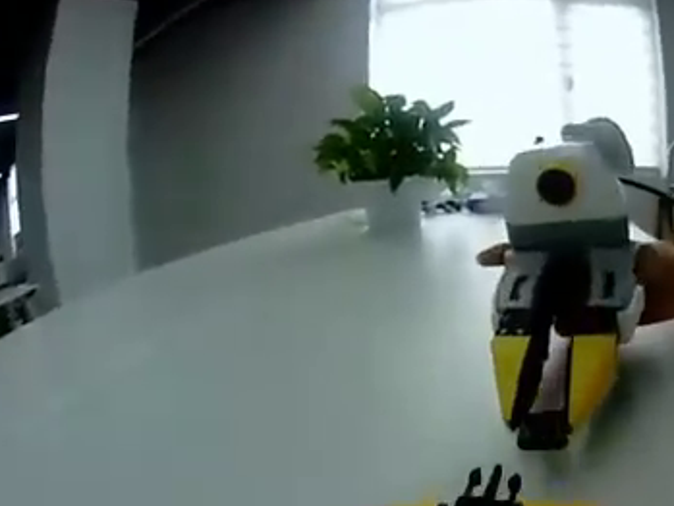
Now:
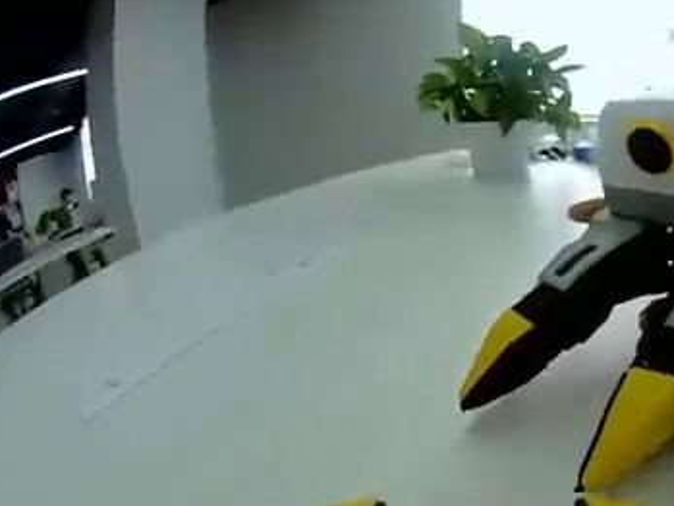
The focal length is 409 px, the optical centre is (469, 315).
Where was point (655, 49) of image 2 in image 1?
[551, 96]
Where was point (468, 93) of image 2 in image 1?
[362, 153]
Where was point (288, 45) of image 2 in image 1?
[205, 101]
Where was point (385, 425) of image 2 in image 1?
[251, 433]
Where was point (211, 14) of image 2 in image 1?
[136, 65]
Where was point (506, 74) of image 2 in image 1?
[397, 132]
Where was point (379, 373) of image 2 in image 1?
[253, 397]
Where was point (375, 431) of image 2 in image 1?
[244, 437]
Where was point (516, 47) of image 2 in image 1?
[408, 105]
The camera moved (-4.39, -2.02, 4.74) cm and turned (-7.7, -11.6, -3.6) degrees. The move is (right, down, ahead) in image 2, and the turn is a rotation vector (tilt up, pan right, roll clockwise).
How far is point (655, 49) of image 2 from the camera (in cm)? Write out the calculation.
In image 1: (551, 96)
Lens distortion: too large to triangulate
Depth ≈ 170.2 cm
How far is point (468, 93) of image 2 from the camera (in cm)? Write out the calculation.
In image 1: (362, 153)
Lens distortion: too large to triangulate
Depth ≈ 78.2 cm
